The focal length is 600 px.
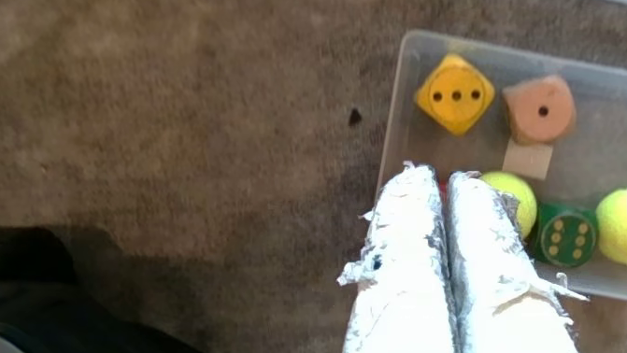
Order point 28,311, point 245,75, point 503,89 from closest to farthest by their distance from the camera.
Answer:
point 28,311 → point 503,89 → point 245,75

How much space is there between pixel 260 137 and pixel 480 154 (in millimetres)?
201

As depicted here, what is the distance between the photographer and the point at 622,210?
0.477 meters

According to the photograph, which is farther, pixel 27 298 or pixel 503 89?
pixel 503 89

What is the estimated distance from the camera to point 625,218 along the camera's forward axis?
0.473m

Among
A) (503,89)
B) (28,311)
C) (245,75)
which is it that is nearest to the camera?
(28,311)

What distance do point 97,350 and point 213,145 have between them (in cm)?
24.2

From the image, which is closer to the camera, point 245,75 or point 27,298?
point 27,298

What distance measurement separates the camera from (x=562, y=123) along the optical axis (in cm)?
47.4

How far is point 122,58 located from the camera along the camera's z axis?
0.575m

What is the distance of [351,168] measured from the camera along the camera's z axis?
55.8 centimetres

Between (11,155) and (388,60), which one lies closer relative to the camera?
(388,60)

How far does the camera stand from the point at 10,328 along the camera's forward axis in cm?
34.5

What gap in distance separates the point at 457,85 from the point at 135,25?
290 mm

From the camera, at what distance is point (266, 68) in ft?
1.830

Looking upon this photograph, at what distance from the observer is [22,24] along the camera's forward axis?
58.3 cm

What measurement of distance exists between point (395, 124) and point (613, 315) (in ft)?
0.905

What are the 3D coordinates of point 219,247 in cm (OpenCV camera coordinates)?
(-8.9, 7.0, 58.7)

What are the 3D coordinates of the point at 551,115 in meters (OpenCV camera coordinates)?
(0.191, -0.049, 0.474)

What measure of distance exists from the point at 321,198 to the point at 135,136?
18.0 centimetres

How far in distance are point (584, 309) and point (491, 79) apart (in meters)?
0.235

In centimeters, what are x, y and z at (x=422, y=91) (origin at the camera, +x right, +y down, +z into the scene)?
(8.8, -6.7, 48.8)

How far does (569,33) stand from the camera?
0.516 meters
